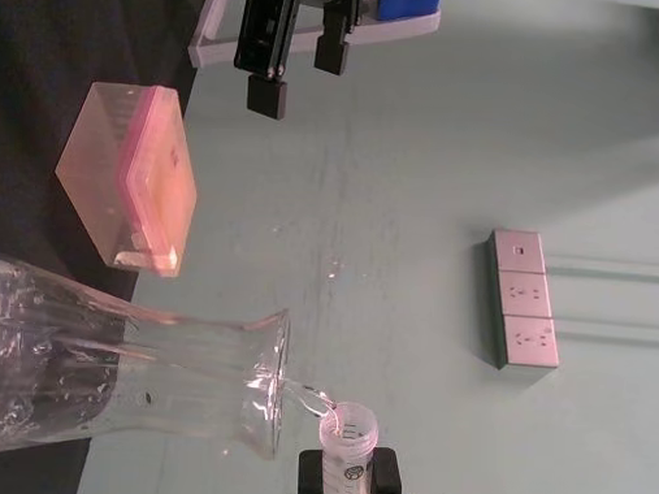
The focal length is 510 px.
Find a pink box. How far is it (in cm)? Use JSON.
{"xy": [125, 174], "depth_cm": 29.7}
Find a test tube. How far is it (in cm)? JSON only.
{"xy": [347, 433], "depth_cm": 15.2}
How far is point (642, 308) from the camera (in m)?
0.909
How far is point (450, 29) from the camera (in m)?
1.218
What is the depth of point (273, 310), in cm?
84.8
